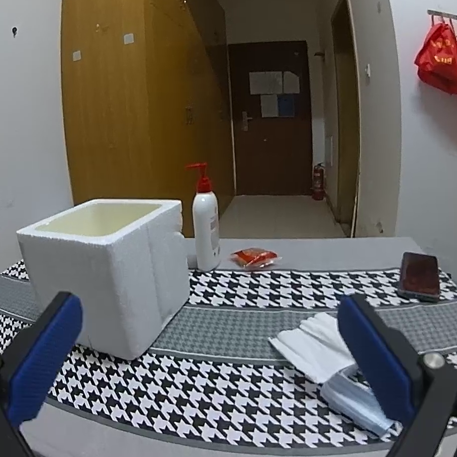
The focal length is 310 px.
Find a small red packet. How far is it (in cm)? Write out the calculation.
Location: (254, 257)
Edge pixels: (234, 260), (277, 255)
Apparent size = sqrt((277 - 234)**2 + (260 - 255)**2) = 43 px
Actual size ~ 8.4 cm
Distance = focal length * actual size / apparent size = 310 * 8.4 / 43 = 60.6 cm
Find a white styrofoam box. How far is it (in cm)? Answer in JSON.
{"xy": [112, 253], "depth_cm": 30.4}
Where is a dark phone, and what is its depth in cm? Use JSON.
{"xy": [419, 282], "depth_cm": 42.6}
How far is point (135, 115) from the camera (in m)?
1.600
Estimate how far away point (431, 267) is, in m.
0.460
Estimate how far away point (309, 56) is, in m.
3.503
